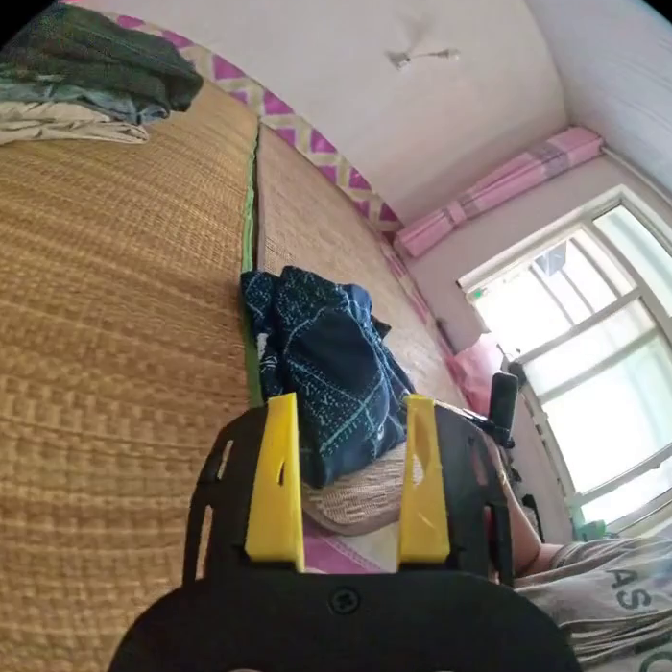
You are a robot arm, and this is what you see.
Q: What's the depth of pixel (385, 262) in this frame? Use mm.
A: 1513 millimeters.
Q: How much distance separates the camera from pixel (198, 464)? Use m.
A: 0.179 meters.
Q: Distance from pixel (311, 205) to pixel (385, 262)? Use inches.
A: 25.9 inches.
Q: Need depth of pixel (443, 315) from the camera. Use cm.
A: 193.4 centimeters.
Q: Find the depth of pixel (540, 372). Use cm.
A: 152.2 centimeters.
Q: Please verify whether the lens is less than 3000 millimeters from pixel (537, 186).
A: Yes.
